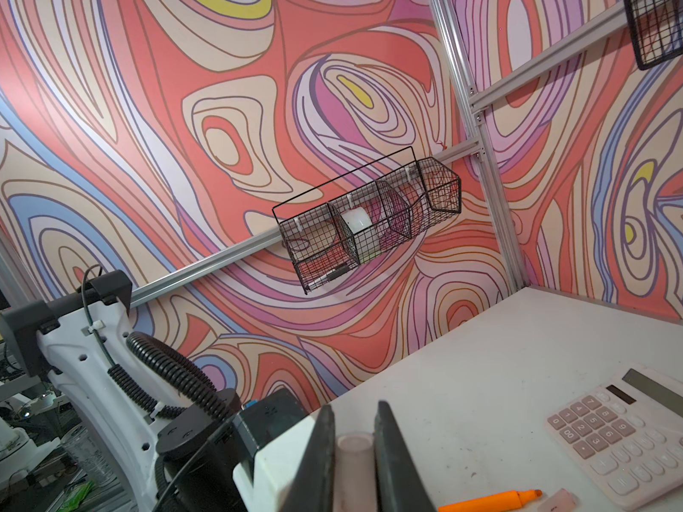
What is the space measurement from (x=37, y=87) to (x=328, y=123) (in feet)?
1.803

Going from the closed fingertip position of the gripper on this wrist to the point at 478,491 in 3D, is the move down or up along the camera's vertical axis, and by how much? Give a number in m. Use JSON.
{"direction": "down", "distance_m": 0.225}

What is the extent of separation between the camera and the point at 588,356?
45.8cm

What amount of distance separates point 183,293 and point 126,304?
33.1 cm

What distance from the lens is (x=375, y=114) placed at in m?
0.681

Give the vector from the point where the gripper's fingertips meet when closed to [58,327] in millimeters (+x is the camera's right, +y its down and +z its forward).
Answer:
(-260, 11, 176)

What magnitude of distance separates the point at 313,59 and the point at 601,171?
61.6cm

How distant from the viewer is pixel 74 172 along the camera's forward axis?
57.7 cm

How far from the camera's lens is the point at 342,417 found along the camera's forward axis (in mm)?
582

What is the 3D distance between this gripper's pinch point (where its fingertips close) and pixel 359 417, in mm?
525

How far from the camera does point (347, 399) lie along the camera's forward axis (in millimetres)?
623

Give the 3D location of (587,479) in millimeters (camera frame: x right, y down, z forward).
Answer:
(279, 237, 314)

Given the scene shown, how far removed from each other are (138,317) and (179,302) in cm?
8.3

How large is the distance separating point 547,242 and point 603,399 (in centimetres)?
39.7

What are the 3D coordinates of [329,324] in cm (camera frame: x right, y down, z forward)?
(-2.9, 15.7, 70.4)

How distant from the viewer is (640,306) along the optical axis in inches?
20.56

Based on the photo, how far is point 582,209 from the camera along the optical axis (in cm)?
56.5

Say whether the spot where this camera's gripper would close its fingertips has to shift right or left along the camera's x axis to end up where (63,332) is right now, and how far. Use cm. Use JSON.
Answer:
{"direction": "left", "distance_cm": 25.4}

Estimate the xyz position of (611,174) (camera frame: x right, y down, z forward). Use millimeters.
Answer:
(485, -136, 495)

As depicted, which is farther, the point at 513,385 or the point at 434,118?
the point at 434,118

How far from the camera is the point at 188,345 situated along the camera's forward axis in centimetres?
64.4

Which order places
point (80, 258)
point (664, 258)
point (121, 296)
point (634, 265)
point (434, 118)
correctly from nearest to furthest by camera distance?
point (121, 296) → point (664, 258) → point (634, 265) → point (80, 258) → point (434, 118)

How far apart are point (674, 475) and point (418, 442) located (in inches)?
11.16

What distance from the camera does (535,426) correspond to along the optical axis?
0.394 meters

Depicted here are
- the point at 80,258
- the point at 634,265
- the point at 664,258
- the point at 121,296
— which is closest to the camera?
the point at 121,296

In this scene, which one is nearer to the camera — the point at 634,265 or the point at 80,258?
the point at 634,265

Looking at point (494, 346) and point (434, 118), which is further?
point (434, 118)
